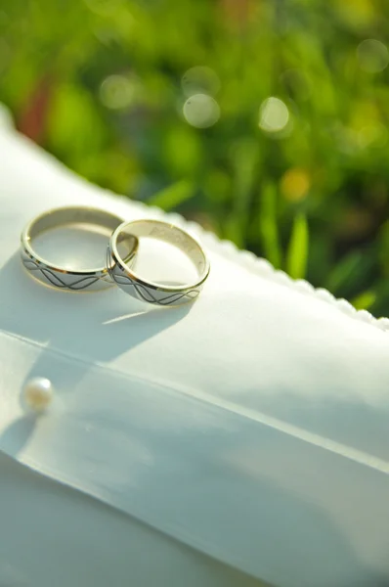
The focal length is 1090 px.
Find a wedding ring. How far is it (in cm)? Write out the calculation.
Position in the image: (66, 272)
Edges: (21, 254), (137, 241)
Size in the image = sqrt((137 - 21)**2 + (254 - 241)**2) = 117 px
True size ~ 2.1 cm
Distance from the camera = focal length * true size / size in the image = 1090 * 2.1 / 117 = 19.6 cm
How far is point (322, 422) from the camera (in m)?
0.18
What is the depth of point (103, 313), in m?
0.19
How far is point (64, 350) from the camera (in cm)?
18.6
